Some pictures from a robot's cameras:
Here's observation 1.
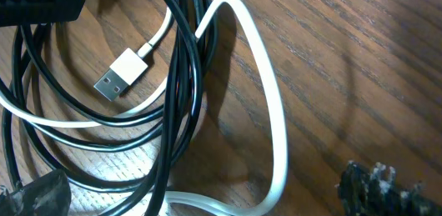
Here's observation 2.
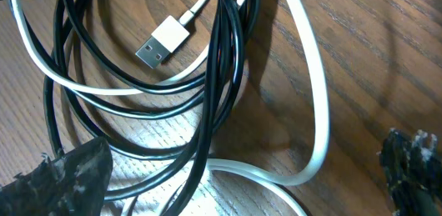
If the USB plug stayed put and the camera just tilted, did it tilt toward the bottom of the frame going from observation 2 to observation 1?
No
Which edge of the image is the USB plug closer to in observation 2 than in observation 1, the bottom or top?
Top
